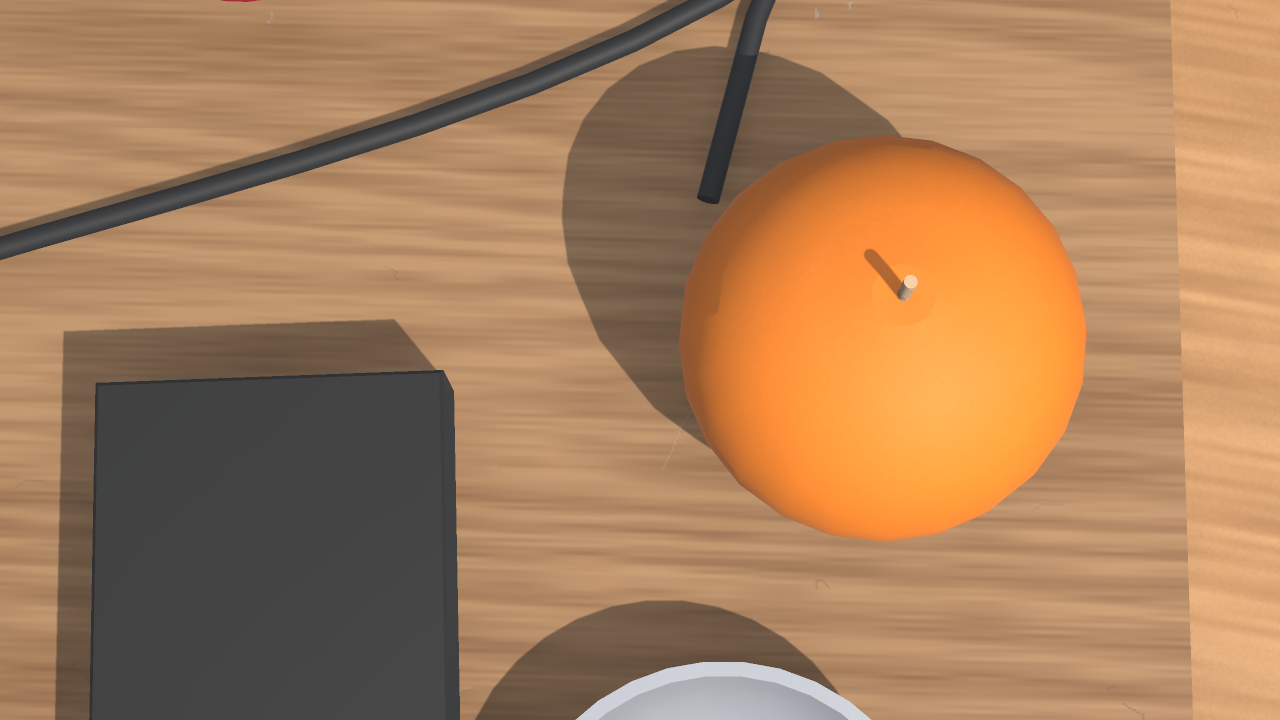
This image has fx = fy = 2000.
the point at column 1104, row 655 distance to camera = 433 mm
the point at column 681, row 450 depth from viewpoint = 442 mm
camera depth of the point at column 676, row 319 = 448 mm
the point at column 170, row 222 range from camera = 453 mm
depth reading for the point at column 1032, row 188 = 454 mm
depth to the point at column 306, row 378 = 420 mm
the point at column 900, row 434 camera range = 373 mm
